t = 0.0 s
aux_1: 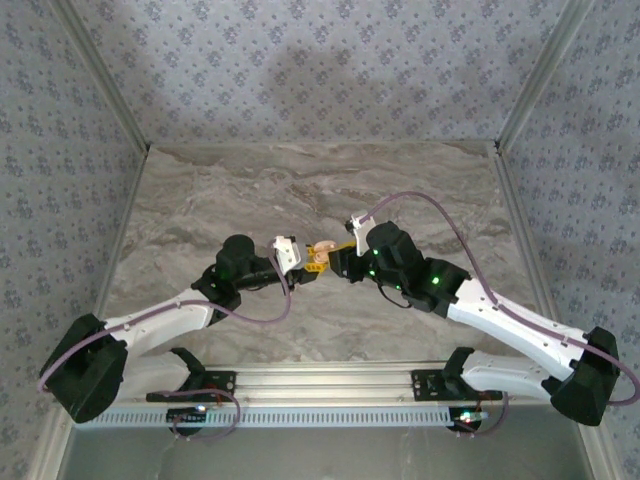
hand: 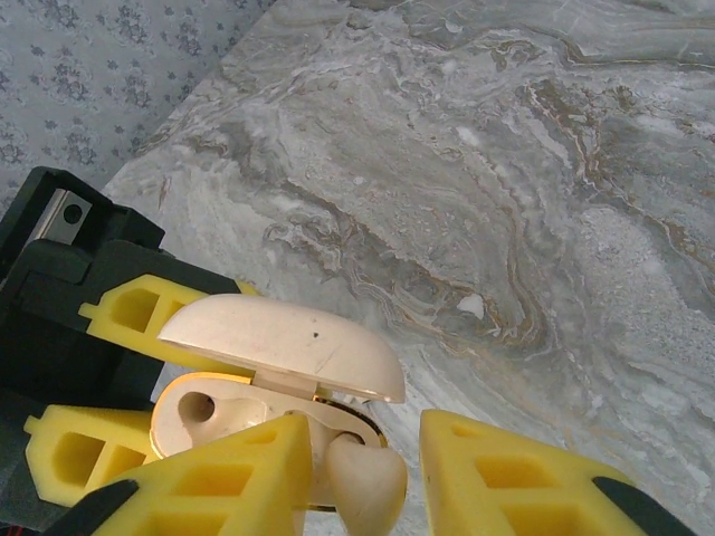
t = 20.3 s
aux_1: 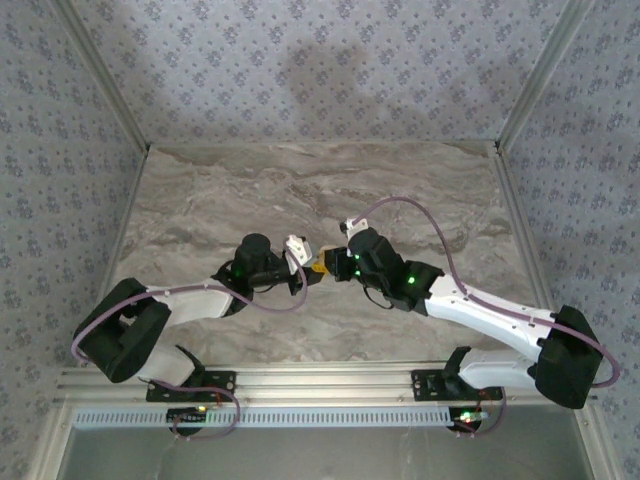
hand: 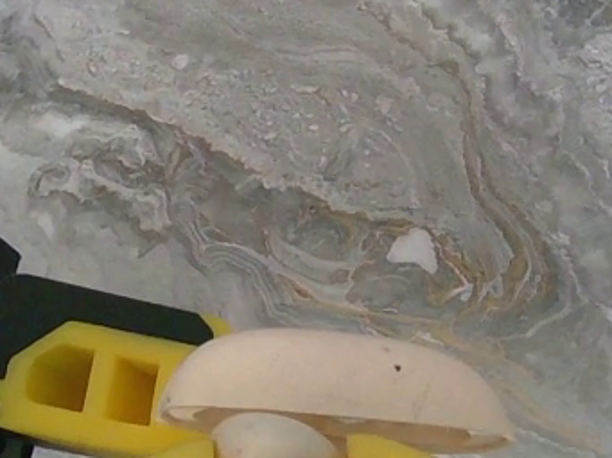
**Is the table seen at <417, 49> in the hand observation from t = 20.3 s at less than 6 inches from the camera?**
No

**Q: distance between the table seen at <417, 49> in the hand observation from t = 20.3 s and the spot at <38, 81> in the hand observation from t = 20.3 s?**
Approx. 9.3 inches

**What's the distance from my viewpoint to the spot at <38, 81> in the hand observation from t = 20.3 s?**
Approx. 16.7 inches

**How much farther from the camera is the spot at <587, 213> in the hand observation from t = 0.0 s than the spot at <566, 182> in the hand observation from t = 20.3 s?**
2.4 inches

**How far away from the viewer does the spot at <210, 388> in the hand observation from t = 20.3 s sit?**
Approx. 3.9 inches

